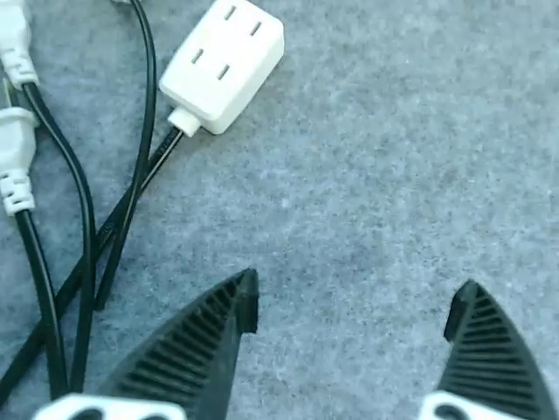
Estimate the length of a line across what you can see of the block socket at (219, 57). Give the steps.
Actual span ≈ 3.2 cm
Edges: (189, 35), (259, 87)
Apparent span = √((259 − 189)² + (87 − 35)²) = 87 px
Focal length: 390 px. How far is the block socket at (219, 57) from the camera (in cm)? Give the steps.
Distance = focal length × actual span / apparent span = 390 × 3.2 / 87 = 14.3 cm
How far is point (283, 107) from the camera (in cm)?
16.5
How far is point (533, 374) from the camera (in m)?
0.08
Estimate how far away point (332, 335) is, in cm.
14.5
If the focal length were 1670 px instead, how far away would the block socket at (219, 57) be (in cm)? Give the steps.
Distance = focal length × actual span / apparent span = 1670 × 3.2 / 87 = 61.4 cm
